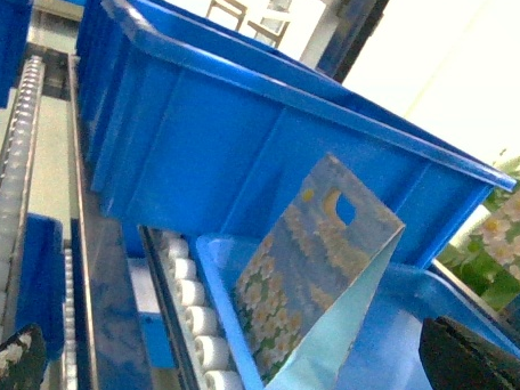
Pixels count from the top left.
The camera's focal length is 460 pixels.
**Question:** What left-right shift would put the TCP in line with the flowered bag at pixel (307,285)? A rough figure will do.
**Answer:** Something like 3 inches to the right.

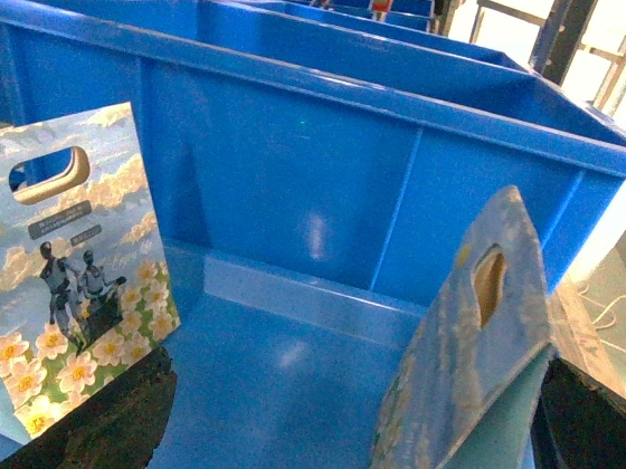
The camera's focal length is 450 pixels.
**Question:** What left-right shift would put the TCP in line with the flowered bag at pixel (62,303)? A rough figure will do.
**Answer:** Something like 6 inches to the left.

